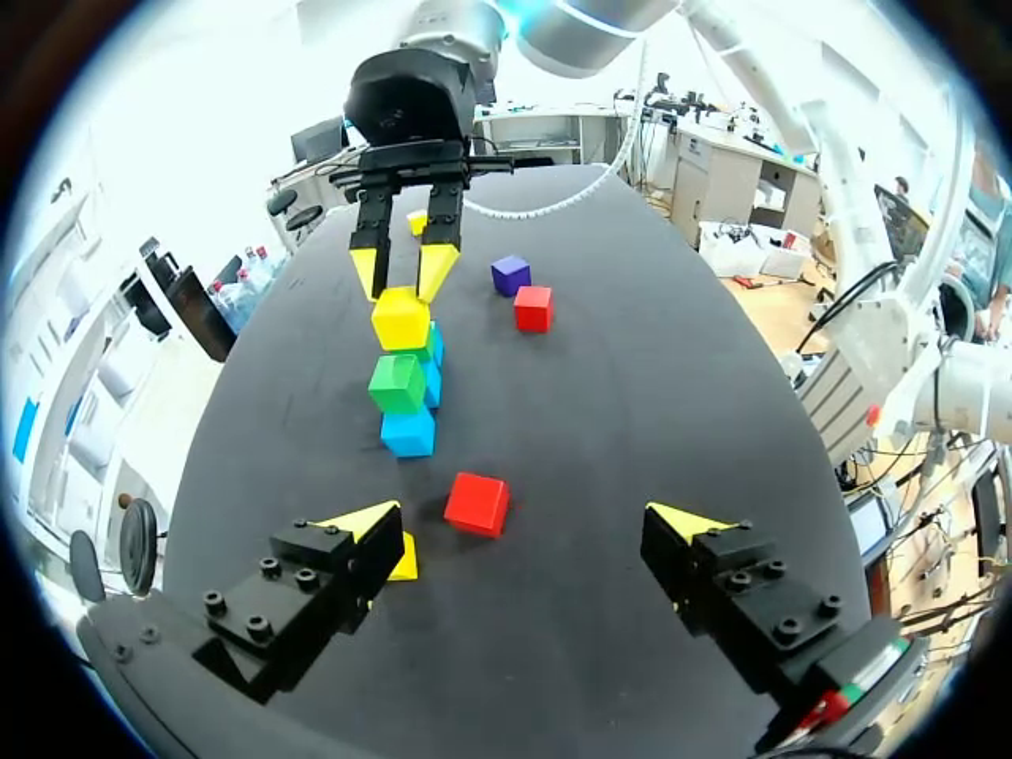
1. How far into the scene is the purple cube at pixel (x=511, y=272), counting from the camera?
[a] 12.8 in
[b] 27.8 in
a
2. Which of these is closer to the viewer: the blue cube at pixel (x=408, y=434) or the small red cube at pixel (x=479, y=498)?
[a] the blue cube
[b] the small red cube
b
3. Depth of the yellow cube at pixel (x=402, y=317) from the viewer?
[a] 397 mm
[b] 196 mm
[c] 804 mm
b
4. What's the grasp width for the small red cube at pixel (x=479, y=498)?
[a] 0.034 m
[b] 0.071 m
a
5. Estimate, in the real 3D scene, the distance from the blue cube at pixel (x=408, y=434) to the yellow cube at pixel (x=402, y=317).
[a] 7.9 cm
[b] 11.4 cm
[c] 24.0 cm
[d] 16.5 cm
a
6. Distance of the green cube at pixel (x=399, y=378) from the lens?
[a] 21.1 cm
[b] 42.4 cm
a
